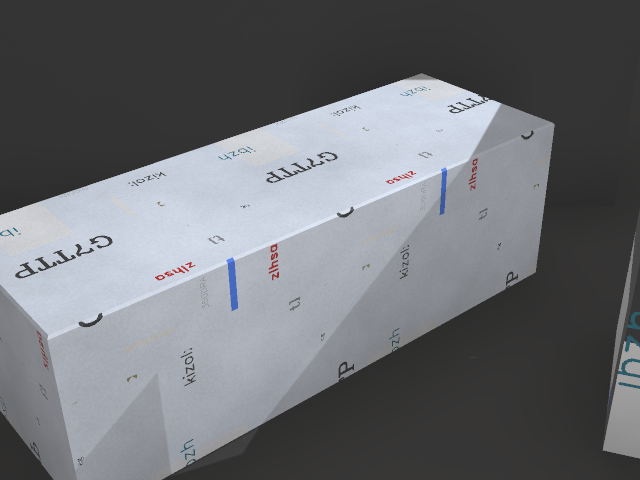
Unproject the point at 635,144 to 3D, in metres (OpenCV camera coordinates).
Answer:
(0.170, -0.051, 0.486)

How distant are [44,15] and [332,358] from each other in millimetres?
196

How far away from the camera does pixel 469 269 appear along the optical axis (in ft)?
1.14

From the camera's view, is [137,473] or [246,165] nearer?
[137,473]

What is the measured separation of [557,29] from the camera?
1.262 ft

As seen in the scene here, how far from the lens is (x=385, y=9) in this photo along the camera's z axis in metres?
0.38

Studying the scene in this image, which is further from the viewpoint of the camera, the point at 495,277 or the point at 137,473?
the point at 495,277

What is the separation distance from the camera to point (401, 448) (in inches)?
11.55

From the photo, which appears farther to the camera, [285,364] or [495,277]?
[495,277]

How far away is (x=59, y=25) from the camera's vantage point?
387 millimetres

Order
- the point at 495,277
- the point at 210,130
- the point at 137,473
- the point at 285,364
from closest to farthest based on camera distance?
the point at 137,473 < the point at 285,364 < the point at 495,277 < the point at 210,130

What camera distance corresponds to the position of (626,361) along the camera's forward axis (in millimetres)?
268

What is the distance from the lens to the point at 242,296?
10.76 inches

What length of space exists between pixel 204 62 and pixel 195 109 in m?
0.02

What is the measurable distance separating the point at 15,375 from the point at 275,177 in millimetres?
105

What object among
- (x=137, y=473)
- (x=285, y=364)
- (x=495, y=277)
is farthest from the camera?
(x=495, y=277)

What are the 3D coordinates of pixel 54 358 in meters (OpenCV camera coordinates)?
(-0.070, 0.031, 0.237)

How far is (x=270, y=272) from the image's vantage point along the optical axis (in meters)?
0.28

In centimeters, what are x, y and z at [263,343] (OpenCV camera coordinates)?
(-1.8, 3.3, 28.8)

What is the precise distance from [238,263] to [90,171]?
181 mm

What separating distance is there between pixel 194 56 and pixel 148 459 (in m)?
0.19

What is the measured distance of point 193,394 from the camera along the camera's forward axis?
0.907ft

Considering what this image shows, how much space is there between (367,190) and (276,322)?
0.05 meters
